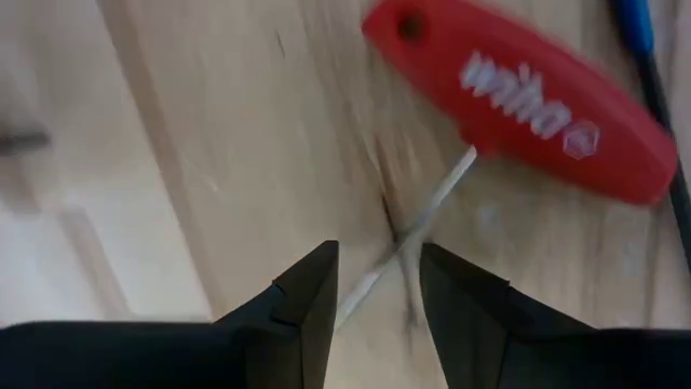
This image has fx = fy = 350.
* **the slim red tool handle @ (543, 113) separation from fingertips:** 0.06 m
